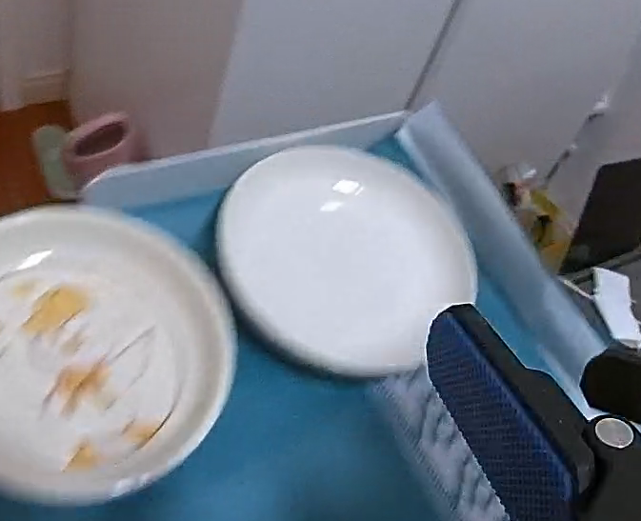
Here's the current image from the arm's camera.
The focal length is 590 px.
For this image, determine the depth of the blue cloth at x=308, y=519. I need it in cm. around 30.4 centimetres
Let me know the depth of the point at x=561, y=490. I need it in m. around 0.077 metres
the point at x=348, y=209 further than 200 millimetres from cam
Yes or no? yes
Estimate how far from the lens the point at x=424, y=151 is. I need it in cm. around 49.6 centimetres
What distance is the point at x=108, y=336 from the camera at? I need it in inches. around 12.6 inches
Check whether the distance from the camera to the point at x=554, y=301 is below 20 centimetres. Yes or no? no
